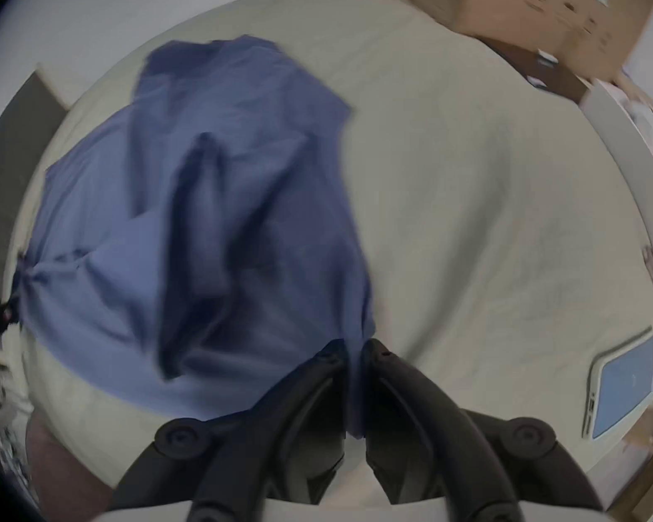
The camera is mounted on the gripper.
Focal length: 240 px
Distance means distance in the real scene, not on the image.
The straight-line distance between the spot at pixel <206, 263> and the spot at pixel <543, 159> is twenty-seven centimetres.
In camera coordinates, the spot at pixel <317, 372> has a depth of eight centimetres.
The camera's distance to the spot at pixel <206, 263> comes out to fourteen centimetres.
Seen from the camera, the spot at pixel <489, 265> lies at a depth of eleven centimetres.
The depth of the spot at pixel <538, 272> is eleven centimetres.
